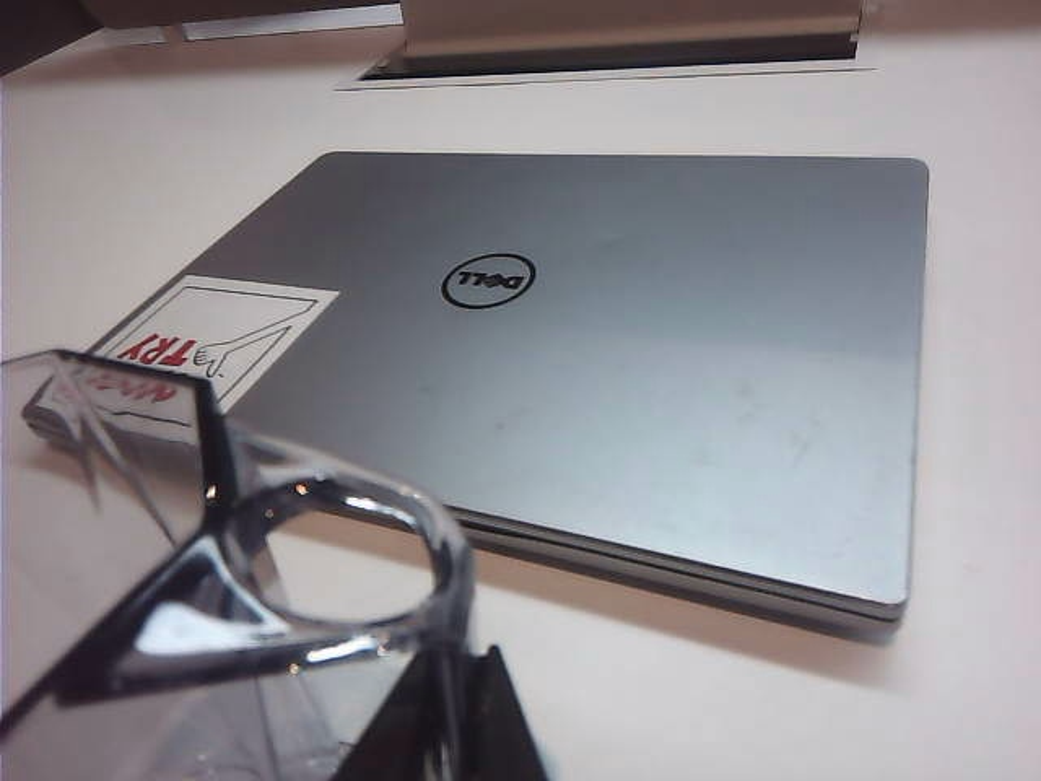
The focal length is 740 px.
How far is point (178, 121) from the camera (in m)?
0.602
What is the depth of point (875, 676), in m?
0.183
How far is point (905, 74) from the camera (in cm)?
43.3
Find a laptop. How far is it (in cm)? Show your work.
Pixel: (641, 362)
Endpoints: (115, 357), (916, 396)
Apparent span = √((916 − 115)² + (396 − 357)²) = 802 px
Physical span ≈ 30.3 cm
Depth = focal length × physical span / apparent span = 740 × 30.3 / 802 = 28.0 cm
